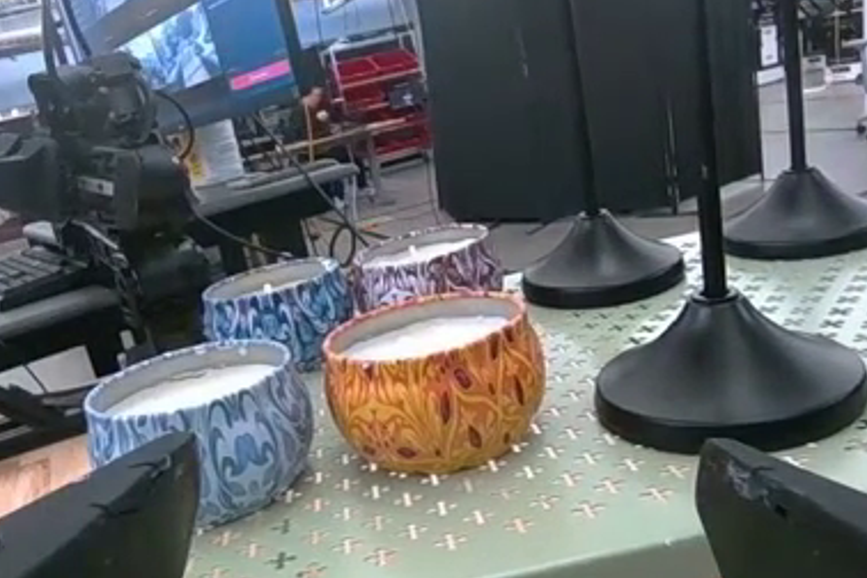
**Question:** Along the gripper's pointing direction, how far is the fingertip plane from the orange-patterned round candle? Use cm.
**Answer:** 7.4 cm

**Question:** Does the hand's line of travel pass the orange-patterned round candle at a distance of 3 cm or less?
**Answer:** Yes

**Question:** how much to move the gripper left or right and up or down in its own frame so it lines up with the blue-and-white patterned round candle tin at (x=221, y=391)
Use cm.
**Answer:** Left by 5.5 cm, down by 2.9 cm

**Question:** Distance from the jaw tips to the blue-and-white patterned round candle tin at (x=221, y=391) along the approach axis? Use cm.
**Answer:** 8.8 cm

